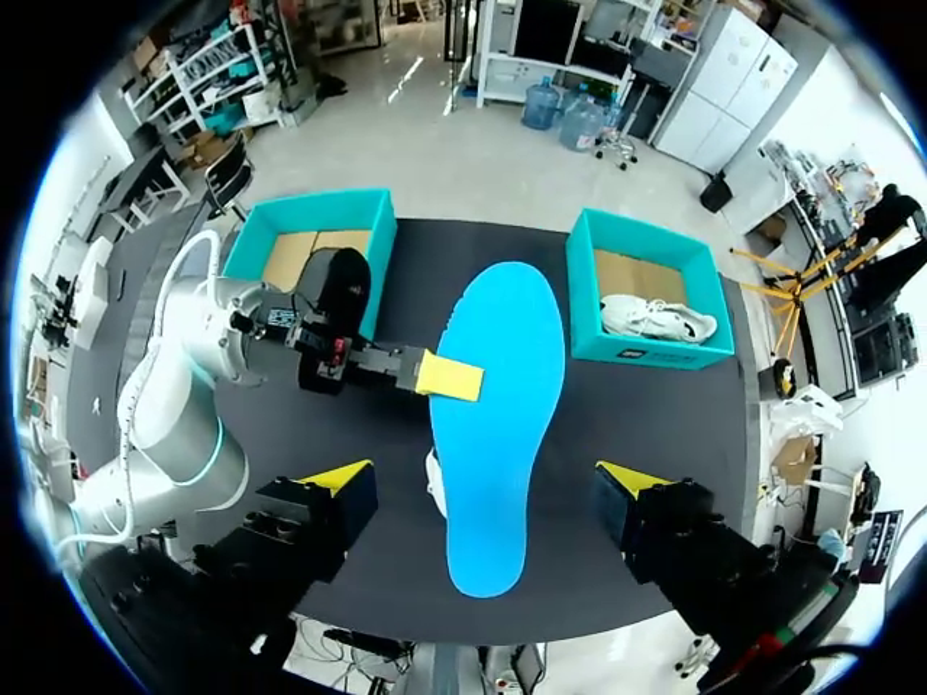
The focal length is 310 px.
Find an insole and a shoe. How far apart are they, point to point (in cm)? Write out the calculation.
Insole: at (503, 329), depth ≈ 20.6 cm
Shoe: at (629, 314), depth ≈ 57.3 cm
Offset in the image plane ≈ 28.9 cm
Depth offset = 57.3 − 20.6 = 36.7 cm
Distance = √(offset in the image plane² + depth offset²) = √(28.9² + 36.7²) = 46.7 cm
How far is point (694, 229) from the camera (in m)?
1.846
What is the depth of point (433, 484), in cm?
50.3
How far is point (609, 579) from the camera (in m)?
0.495
